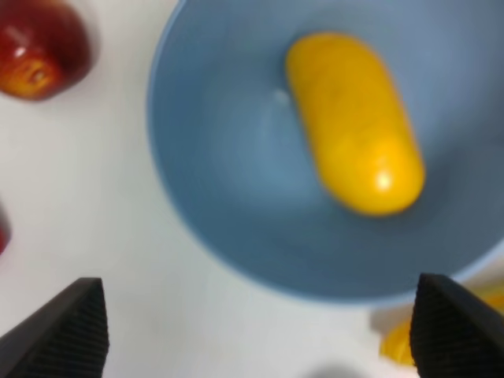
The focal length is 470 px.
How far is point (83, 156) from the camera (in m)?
0.38
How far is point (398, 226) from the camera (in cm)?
25.4
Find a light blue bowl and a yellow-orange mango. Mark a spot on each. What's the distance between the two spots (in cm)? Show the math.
Light blue bowl: at (220, 196), depth ≈ 27.2 cm
Yellow-orange mango: at (353, 123), depth ≈ 24.2 cm
Difference in the image plane ≈ 8.0 cm
Depth difference = 27.2 - 24.2 = 3.0 cm
Total distance = √(difference in the image plane² + depth difference²) = √(8.0² + 3.0²) = 8.5 cm
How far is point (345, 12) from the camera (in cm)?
28.1
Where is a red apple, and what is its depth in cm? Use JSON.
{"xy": [35, 47], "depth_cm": 31.9}
